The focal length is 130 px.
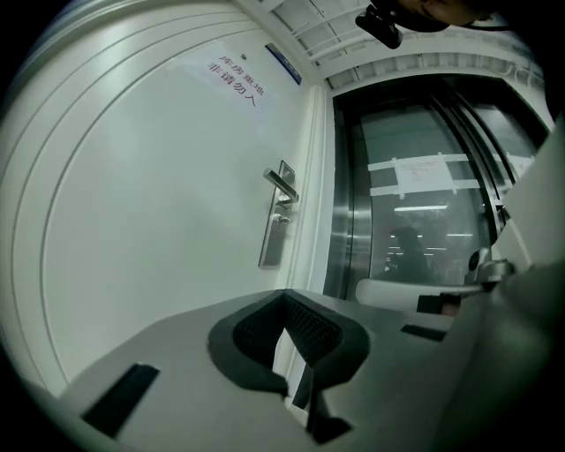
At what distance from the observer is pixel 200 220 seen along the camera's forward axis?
0.23m

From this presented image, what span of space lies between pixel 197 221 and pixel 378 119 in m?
1.30

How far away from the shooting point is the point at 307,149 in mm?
483

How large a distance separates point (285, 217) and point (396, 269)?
1.940 feet

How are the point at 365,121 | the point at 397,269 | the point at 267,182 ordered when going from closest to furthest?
the point at 267,182
the point at 397,269
the point at 365,121

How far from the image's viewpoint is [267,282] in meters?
0.34

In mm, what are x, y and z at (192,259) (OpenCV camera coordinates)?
(-165, 65, 212)

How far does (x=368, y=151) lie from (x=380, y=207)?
16.13 inches

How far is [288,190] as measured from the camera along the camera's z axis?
1.068 feet

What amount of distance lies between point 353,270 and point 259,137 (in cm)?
70.5

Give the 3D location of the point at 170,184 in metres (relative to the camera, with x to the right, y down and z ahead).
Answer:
(-0.192, -0.068, 0.186)

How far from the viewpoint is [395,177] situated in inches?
23.41

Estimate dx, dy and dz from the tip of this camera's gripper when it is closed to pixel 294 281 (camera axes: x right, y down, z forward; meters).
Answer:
(0.029, 0.118, 0.271)

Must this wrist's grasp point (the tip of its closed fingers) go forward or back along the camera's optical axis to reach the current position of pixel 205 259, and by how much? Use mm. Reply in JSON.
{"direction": "forward", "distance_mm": 121}

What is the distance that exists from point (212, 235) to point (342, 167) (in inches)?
30.87

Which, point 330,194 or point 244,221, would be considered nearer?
point 244,221

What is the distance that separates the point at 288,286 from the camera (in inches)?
14.41

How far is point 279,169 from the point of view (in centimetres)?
39.8

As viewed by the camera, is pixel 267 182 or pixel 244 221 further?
pixel 267 182

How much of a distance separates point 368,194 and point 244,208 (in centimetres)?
69.4

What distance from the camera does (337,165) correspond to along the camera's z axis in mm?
733

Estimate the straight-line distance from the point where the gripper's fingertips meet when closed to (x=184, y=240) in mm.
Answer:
206

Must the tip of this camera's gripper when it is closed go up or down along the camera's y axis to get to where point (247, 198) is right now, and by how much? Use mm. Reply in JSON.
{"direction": "up", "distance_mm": 117}

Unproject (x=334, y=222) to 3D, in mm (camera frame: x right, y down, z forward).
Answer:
(262, -7, 645)

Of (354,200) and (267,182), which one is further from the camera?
(354,200)

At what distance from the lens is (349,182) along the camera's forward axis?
72.0cm

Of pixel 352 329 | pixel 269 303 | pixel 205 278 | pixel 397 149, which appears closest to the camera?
pixel 352 329
